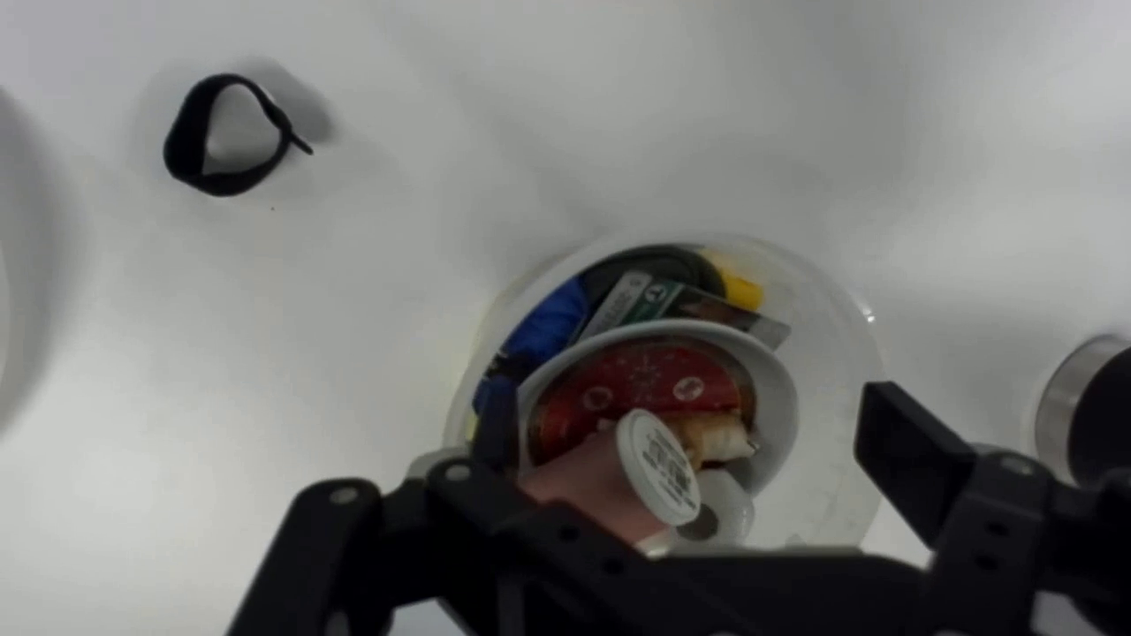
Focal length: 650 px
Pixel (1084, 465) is 0.021m above the table.
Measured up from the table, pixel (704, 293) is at 0.019m.
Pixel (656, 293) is 0.017m above the table.
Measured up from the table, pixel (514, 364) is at 0.015m.
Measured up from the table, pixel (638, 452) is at 0.057m.
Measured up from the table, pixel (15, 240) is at 0.000m.
